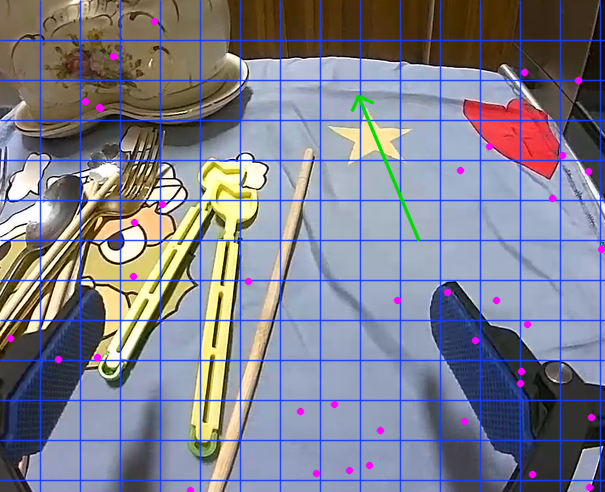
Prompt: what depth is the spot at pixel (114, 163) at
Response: Estimated at 22.7 centimeters.

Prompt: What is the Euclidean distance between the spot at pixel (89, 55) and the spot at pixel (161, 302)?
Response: Around 15.8 centimeters.

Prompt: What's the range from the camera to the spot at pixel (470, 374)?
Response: It's roughly 9.3 centimeters from the lens.

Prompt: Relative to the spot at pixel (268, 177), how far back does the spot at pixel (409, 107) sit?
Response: About 3.7 centimeters further away.

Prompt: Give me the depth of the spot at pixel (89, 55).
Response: Depth: 20.3 centimeters.

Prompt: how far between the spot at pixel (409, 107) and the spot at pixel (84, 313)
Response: Best guess: 24.1 centimeters.

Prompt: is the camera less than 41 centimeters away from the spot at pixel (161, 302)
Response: yep

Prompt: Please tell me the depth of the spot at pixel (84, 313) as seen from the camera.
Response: Roughly 9.9 centimeters.

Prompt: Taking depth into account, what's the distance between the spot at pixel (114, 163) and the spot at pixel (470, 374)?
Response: I'd say 22.3 centimeters.

